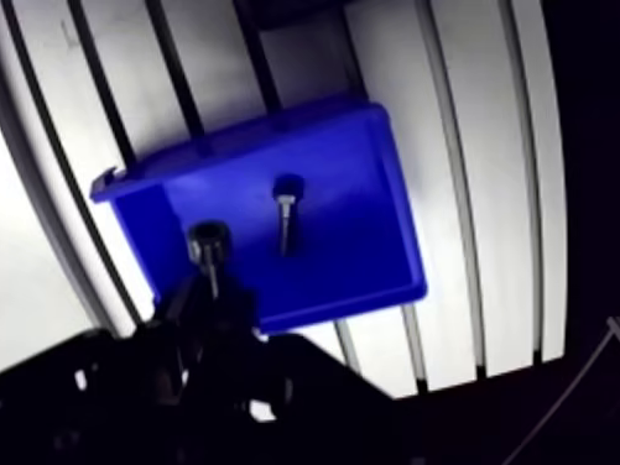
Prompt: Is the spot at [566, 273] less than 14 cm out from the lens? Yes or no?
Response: No.

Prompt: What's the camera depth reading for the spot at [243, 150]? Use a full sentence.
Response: In camera coordinates, the spot at [243, 150] has a depth of 20.9 cm.

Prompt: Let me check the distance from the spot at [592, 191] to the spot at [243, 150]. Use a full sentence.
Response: In the real scene, the spot at [592, 191] and the spot at [243, 150] are separated by 129.9 cm, point to point.

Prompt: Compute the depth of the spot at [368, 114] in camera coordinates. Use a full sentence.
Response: The image puts the spot at [368, 114] at a depth of 19.9 cm.

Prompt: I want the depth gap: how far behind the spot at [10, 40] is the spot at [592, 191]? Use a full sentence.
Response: The camera's distance to the spot at [592, 191] is greater than its distance to the spot at [10, 40] by 93.9 cm.

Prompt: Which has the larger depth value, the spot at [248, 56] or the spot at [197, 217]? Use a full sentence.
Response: Between the spot at [248, 56] and the spot at [197, 217], the object deeper in the scene is the spot at [197, 217].

